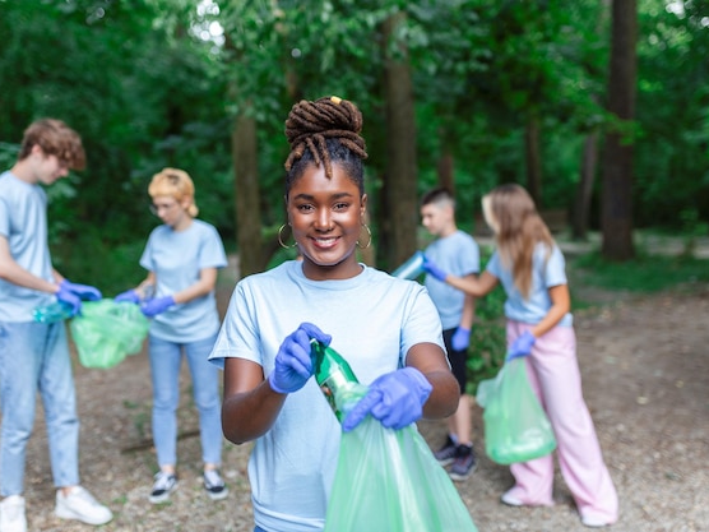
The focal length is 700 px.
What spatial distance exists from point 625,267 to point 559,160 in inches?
628

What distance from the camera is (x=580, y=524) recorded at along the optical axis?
356 cm

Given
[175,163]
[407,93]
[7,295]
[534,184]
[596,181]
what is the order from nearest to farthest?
1. [7,295]
2. [407,93]
3. [175,163]
4. [534,184]
5. [596,181]

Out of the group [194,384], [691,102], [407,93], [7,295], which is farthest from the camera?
[691,102]

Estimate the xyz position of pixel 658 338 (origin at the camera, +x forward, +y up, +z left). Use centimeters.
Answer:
(691, -71, -298)

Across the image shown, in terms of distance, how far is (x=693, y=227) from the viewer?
19210 millimetres

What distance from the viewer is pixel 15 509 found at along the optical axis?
11.0ft

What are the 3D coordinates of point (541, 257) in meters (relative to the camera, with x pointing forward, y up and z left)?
(3.55, 0.05, -0.94)

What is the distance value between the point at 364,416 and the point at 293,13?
424 cm

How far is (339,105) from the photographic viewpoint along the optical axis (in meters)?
1.64

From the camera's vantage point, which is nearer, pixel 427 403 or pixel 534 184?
pixel 427 403

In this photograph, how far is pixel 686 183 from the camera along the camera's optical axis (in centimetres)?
2246

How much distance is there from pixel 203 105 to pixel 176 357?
22.9 feet

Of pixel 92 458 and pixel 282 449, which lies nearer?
pixel 282 449

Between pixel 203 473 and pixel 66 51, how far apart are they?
739 centimetres

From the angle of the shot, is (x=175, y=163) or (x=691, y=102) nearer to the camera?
(x=175, y=163)

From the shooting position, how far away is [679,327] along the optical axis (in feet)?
24.1

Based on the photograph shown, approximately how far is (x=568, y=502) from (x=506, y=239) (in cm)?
148

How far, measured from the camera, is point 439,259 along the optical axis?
4.12 metres

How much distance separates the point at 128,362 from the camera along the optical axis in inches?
272

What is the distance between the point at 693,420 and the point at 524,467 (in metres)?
1.82

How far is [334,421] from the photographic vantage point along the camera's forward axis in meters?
1.66

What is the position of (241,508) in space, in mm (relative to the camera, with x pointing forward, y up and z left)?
(3777, -1317, 614)
